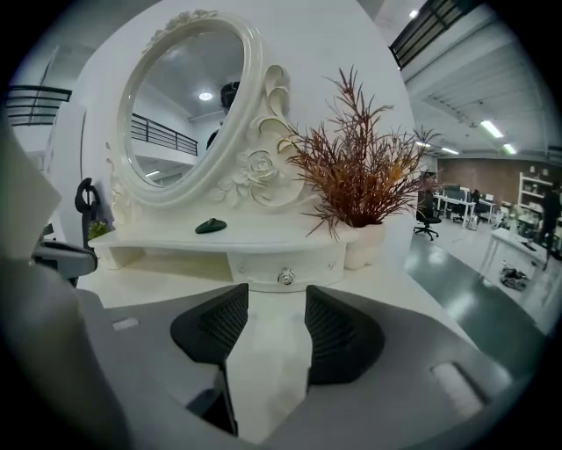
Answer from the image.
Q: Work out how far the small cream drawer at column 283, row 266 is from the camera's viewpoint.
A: 6.7 inches.
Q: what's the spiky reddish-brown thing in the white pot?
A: it's a bushy plant with thin reddish-brown leaves.
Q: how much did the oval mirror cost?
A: i can't tell its price from a photo.
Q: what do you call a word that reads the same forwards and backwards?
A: it's called a palindrome, like 'level'.
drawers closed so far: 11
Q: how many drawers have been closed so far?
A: 11 drawers
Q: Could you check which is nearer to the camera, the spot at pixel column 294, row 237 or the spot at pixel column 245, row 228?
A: The spot at pixel column 294, row 237.
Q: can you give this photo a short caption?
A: gripper facing an ornate white vanity
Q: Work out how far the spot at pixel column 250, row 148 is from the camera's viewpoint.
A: 9.3 inches.
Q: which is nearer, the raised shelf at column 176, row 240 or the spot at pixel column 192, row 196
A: The raised shelf at column 176, row 240.
